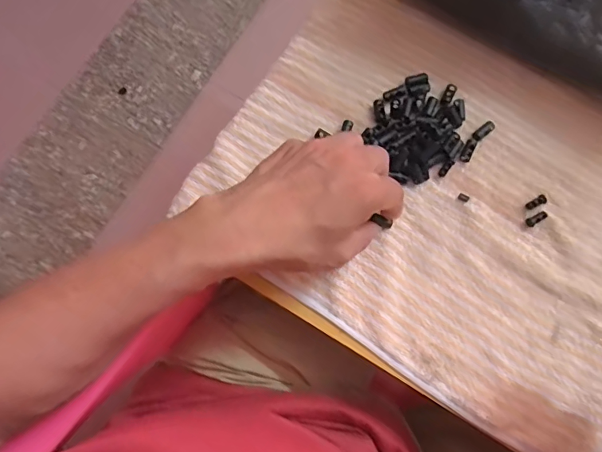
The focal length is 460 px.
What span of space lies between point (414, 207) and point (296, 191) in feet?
0.430

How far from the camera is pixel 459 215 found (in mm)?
370

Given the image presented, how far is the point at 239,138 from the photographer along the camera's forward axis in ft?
1.267

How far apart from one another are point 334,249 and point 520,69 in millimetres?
259

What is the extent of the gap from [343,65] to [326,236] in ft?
0.626

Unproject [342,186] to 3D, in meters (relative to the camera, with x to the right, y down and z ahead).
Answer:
(0.026, -0.025, 0.284)

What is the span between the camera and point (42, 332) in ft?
0.935

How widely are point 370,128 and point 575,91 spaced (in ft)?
0.625

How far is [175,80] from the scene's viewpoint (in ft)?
3.167

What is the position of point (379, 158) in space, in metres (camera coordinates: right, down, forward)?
(0.056, -0.048, 0.327)

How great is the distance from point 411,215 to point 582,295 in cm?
14.3

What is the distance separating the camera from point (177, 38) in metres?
1.006

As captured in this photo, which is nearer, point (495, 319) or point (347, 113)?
point (495, 319)

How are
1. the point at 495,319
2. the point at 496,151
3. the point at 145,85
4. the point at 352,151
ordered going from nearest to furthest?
the point at 352,151, the point at 495,319, the point at 496,151, the point at 145,85

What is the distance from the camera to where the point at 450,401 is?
0.334 meters

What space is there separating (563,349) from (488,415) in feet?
0.253

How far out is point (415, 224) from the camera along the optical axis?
1.211 ft

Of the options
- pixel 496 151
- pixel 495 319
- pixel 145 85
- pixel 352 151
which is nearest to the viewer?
pixel 352 151

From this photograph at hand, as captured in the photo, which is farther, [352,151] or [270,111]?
[270,111]

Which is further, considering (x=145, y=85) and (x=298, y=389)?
(x=145, y=85)

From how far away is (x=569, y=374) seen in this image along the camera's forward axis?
338 millimetres

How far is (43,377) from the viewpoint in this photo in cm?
29.1

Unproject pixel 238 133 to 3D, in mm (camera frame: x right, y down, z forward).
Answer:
(-53, -79, 389)
